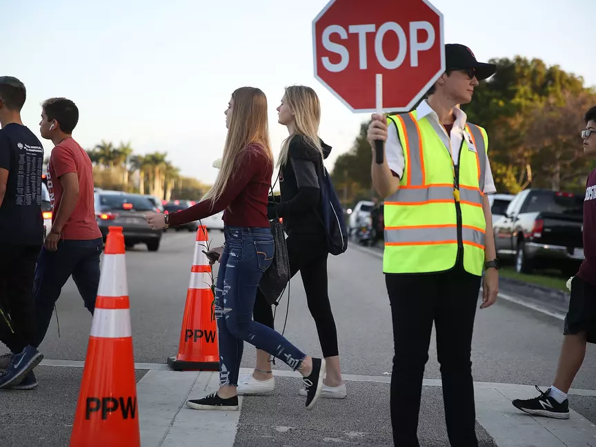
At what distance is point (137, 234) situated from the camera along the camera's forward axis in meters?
23.0

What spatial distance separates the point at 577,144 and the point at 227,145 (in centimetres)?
3690

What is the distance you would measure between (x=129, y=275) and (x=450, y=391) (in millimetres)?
12151

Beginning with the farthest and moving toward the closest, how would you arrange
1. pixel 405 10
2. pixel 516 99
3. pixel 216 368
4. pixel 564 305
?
1. pixel 516 99
2. pixel 564 305
3. pixel 216 368
4. pixel 405 10

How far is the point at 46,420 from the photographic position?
4660 mm

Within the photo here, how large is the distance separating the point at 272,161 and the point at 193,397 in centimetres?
157

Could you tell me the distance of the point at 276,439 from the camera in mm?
4466

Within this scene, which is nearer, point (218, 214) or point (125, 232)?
point (218, 214)

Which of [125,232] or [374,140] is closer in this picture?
[374,140]

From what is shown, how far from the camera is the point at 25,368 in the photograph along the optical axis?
5327mm

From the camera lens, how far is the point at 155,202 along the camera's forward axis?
29.4 meters

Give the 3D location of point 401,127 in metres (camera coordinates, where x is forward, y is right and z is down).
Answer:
(3.82, 0.47, -0.43)

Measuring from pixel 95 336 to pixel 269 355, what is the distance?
5.77 feet

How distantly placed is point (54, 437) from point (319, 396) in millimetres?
1819

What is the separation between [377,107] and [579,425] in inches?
95.7

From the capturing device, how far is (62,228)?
18.6 feet

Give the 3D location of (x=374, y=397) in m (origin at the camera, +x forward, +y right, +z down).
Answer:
(5.59, 0.51, 1.14)

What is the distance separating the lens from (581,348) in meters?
5.22

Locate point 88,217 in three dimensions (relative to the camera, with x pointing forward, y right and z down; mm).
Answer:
(5875, -1442, -40)

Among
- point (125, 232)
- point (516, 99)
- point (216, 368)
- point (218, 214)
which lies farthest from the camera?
point (516, 99)

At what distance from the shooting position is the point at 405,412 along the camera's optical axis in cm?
382

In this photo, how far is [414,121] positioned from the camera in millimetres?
3884

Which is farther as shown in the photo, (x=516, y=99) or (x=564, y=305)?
(x=516, y=99)
